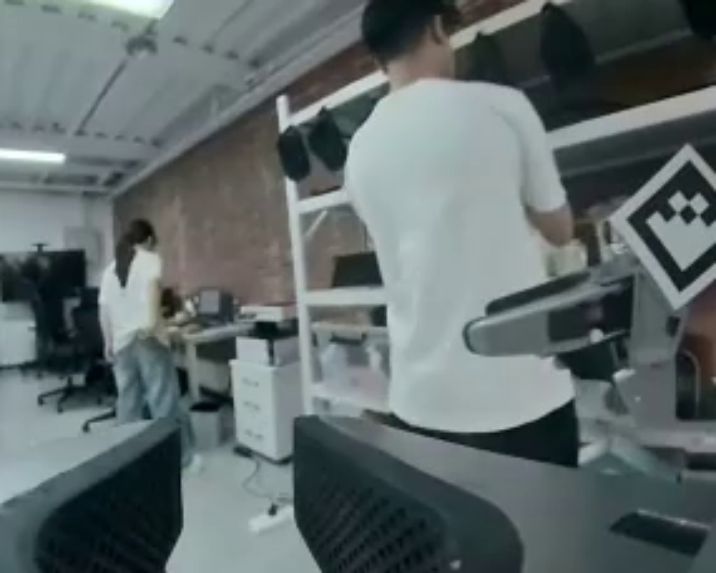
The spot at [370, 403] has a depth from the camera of 1.54 m.
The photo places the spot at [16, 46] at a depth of 1.55 m.
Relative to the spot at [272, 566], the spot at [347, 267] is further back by 0.62 m.
